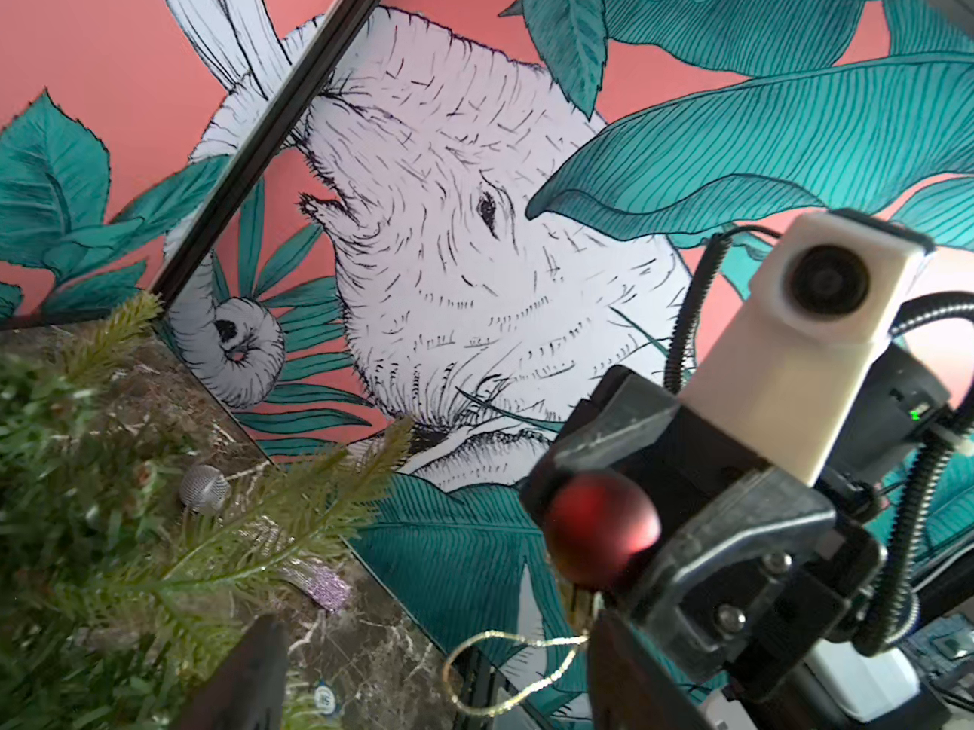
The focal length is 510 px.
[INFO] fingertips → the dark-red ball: 41 mm
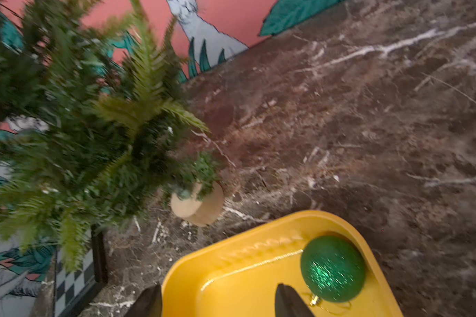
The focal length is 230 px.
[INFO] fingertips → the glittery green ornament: 161 mm
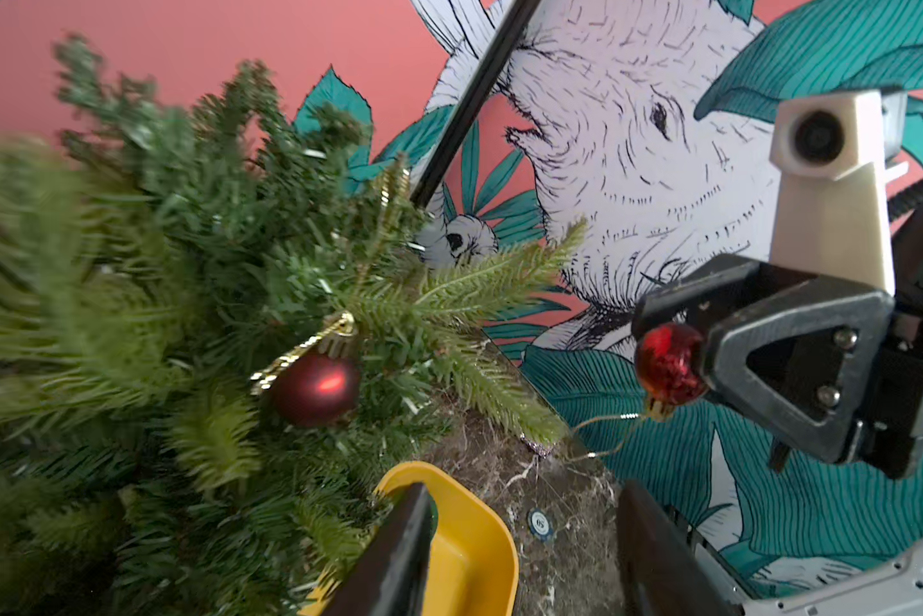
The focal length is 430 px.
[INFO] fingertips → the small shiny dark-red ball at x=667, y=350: 73 mm
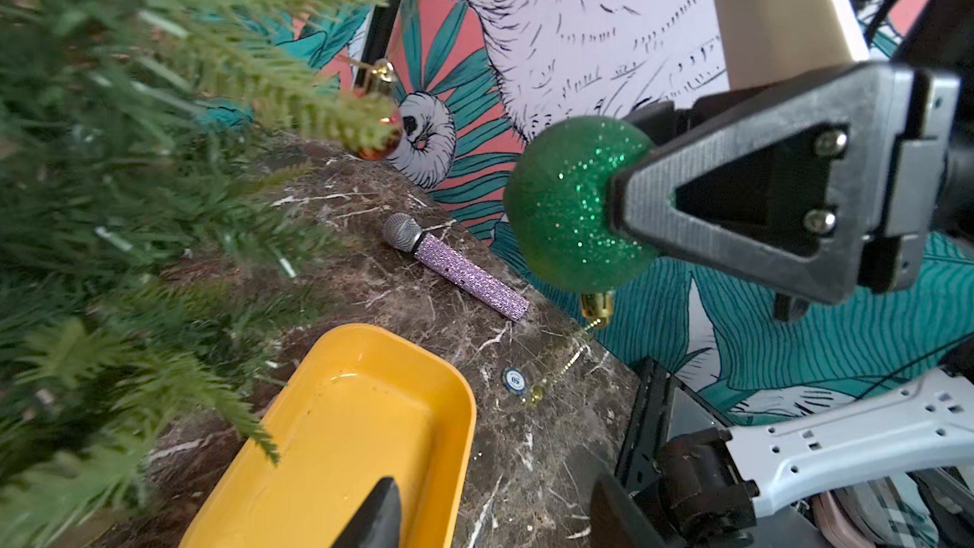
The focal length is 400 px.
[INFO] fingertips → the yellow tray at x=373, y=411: 344 mm
